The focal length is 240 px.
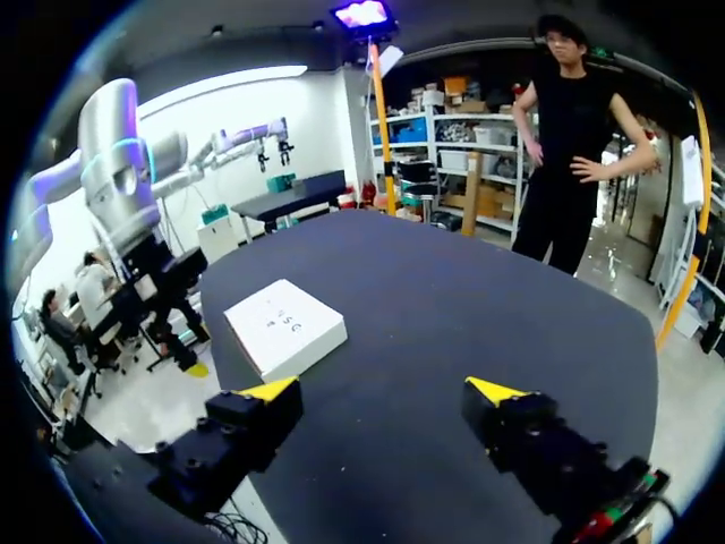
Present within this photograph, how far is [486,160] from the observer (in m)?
2.128

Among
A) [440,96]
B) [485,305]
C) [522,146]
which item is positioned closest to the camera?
[485,305]

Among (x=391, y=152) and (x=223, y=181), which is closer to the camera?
(x=223, y=181)

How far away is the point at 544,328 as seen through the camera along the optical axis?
0.328 m

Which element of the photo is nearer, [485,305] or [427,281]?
[485,305]

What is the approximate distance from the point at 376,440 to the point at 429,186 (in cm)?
173.5

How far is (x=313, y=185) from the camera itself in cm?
145.4

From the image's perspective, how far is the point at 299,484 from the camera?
180 millimetres

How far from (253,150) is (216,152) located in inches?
39.33

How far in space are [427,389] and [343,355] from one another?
0.132 m

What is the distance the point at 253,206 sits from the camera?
5.268 feet

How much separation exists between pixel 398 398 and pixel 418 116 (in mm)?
3182

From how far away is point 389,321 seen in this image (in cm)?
39.2

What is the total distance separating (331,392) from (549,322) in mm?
375

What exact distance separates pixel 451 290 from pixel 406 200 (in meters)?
2.632

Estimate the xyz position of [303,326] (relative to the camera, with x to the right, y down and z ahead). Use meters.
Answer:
(-0.112, 0.055, 0.337)

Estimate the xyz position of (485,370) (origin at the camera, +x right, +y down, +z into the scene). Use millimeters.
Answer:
(145, 108, 287)

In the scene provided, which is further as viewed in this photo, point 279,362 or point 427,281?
point 427,281

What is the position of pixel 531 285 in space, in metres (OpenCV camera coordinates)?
(0.326, -0.011, 0.430)

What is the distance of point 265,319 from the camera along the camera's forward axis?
0.360m

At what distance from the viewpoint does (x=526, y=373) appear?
0.878ft

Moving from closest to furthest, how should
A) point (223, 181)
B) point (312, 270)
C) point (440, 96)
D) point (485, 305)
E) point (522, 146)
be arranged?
point (485, 305)
point (312, 270)
point (522, 146)
point (440, 96)
point (223, 181)

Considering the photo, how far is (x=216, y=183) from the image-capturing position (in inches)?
92.66
